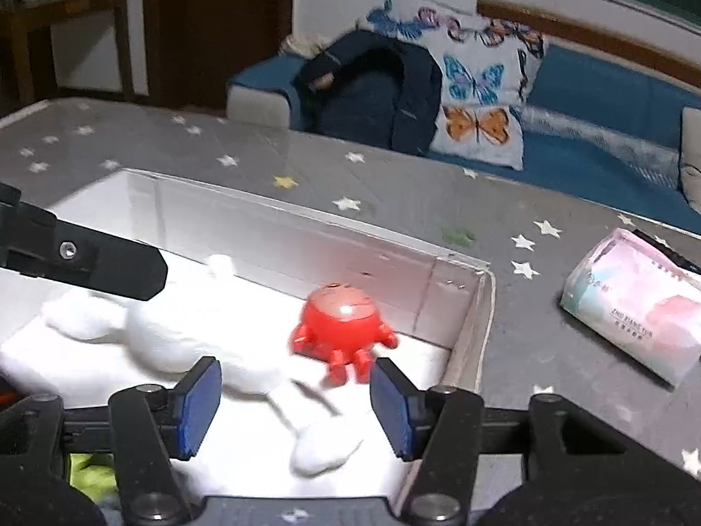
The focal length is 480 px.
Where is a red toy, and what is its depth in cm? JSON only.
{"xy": [338, 330], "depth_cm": 26.4}
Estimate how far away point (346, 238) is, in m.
0.30
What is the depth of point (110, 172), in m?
0.52
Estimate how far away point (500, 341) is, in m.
0.32
